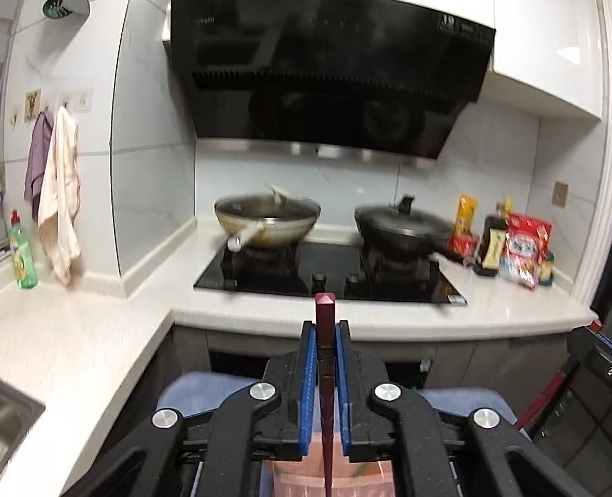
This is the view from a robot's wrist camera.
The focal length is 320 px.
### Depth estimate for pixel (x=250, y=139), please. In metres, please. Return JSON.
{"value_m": 1.073}

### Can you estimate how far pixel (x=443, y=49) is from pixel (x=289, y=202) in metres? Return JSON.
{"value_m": 0.630}

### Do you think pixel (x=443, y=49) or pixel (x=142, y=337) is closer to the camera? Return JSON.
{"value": "pixel (x=142, y=337)"}

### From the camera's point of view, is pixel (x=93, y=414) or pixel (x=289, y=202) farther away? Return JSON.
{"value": "pixel (x=289, y=202)"}

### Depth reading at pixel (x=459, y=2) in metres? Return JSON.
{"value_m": 0.602}

